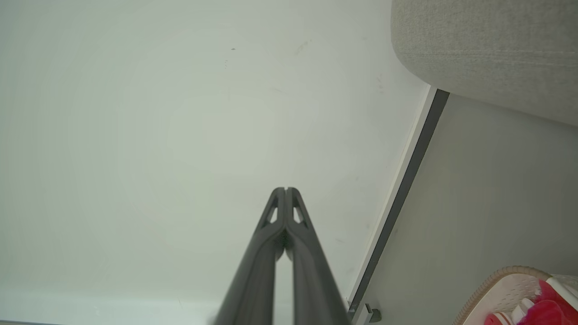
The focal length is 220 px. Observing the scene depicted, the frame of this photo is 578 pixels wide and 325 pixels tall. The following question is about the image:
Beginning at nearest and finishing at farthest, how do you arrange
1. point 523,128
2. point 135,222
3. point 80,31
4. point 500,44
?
1. point 500,44
2. point 523,128
3. point 80,31
4. point 135,222

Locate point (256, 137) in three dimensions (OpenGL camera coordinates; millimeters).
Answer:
(-88, 122, -642)

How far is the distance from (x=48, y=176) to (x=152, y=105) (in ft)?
1.42

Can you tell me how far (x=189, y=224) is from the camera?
78.1 centimetres

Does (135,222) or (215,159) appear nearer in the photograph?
(215,159)

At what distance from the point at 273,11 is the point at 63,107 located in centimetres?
60.1

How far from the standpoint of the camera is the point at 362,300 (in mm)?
1050

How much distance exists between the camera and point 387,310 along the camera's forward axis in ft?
2.79

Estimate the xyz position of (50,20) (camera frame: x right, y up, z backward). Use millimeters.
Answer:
(-547, 369, -465)

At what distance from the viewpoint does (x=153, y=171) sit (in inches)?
26.45

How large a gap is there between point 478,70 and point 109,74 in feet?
2.39

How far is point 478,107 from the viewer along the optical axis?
0.52 m

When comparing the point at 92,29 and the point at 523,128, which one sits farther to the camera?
the point at 92,29

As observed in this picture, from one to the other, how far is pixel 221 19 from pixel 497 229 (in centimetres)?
77.5

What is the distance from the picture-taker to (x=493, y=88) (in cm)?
20.6

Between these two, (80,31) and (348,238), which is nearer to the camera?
(80,31)

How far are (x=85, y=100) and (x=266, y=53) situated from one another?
490 mm

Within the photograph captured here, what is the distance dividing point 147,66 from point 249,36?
0.26 m

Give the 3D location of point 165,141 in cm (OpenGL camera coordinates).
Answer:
(-34.9, 11.0, -62.9)

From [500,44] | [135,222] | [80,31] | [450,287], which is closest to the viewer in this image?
[500,44]

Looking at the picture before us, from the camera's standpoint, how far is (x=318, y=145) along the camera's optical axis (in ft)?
2.18

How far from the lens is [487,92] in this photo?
0.737 ft

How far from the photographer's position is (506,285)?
1.078 feet
